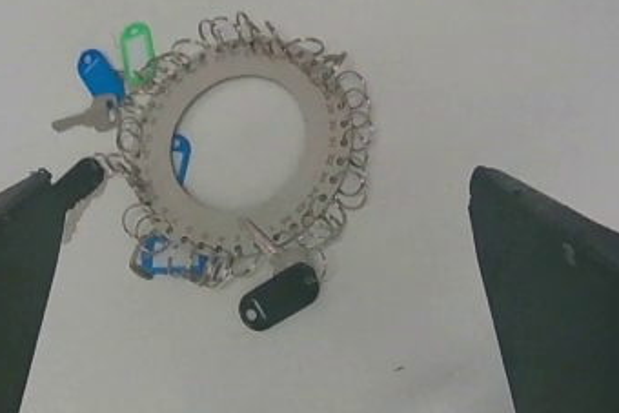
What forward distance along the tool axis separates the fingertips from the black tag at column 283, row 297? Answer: It's 7.6 cm.
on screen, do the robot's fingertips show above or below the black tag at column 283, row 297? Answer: In the image, the robot's fingertips are above the black tag at column 283, row 297.
